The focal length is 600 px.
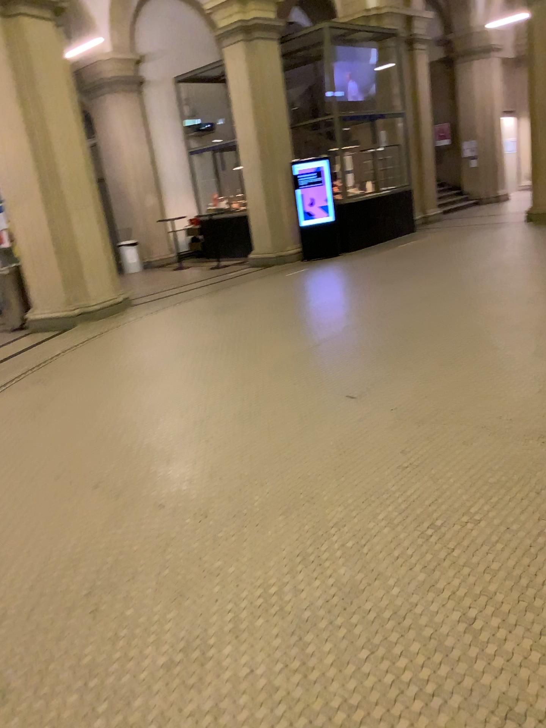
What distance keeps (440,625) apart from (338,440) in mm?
1584

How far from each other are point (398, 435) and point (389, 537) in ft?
3.34

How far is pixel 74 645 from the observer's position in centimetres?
218

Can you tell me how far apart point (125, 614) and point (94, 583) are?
0.30 metres

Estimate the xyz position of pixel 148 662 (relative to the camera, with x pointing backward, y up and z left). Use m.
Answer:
(-2.04, -1.04, 0.42)

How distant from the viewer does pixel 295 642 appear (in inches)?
79.5

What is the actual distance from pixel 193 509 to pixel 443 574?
129 centimetres

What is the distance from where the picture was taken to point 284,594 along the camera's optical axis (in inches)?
89.4

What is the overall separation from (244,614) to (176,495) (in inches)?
42.6

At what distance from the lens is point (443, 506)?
2.68 metres

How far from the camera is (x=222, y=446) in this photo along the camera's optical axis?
12.1 ft

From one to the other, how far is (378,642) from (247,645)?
0.44 meters

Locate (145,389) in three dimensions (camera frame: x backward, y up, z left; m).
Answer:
(-4.96, -0.28, 1.04)

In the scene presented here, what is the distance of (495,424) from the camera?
11.1 feet

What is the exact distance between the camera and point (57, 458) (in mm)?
3908

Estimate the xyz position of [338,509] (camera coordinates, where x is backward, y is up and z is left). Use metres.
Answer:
(-2.80, -0.71, -0.31)

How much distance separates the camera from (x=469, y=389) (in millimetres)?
3918

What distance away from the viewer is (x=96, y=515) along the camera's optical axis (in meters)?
3.11

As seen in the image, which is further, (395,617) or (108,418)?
(108,418)
